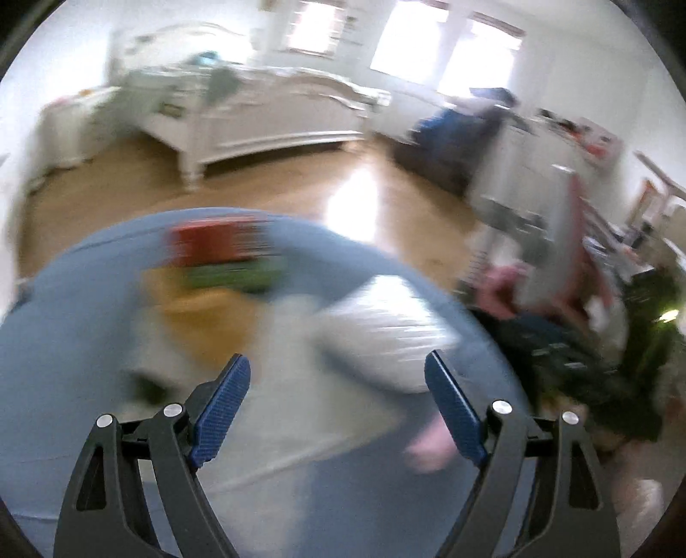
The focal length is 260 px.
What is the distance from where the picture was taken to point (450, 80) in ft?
7.32

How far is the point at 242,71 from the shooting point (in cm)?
95.1

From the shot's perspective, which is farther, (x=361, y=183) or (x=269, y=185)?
(x=361, y=183)

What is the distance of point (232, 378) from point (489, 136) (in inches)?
110.66

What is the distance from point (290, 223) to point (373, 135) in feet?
11.52

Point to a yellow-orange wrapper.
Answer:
(202, 320)

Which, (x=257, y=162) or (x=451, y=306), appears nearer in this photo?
(x=451, y=306)

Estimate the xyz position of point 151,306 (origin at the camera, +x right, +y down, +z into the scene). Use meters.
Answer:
(-0.153, 0.016, 0.178)

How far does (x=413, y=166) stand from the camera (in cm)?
240.4

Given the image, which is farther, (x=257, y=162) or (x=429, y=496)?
(x=257, y=162)

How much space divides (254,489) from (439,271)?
1380 mm

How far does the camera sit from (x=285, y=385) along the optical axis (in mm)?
175

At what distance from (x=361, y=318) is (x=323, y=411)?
80 millimetres

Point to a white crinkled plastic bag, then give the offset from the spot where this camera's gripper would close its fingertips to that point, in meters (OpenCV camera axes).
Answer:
(386,339), offset (0.038, 0.006, 0.068)

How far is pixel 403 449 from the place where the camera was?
0.16 m

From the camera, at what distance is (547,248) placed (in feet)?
1.57

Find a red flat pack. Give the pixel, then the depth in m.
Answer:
[217,245], 0.197 m

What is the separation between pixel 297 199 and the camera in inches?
56.38

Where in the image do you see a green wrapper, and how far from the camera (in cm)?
[234,277], 20.5 cm

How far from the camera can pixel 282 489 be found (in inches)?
4.87

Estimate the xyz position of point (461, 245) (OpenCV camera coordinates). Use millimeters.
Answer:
(849, -278, 1647)
